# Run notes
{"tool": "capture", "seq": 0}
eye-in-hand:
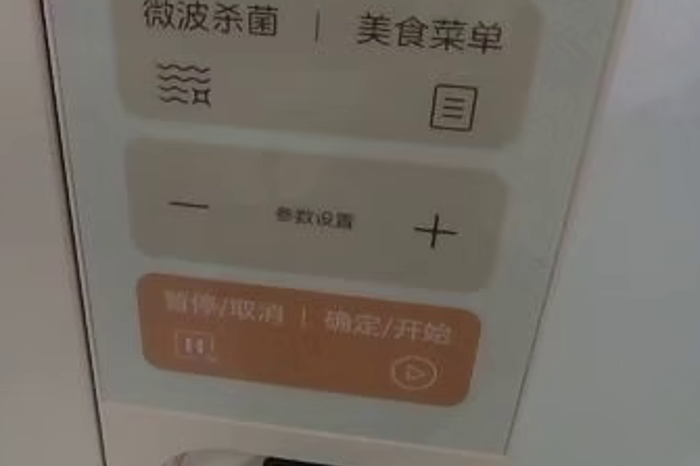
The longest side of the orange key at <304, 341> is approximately 58 mm.
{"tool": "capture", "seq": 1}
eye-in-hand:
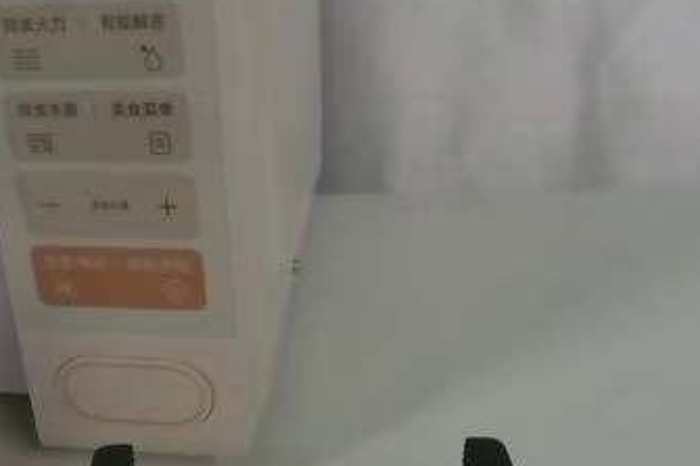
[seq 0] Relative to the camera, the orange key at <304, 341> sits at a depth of 142 mm.
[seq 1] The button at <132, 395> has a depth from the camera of 289 mm.
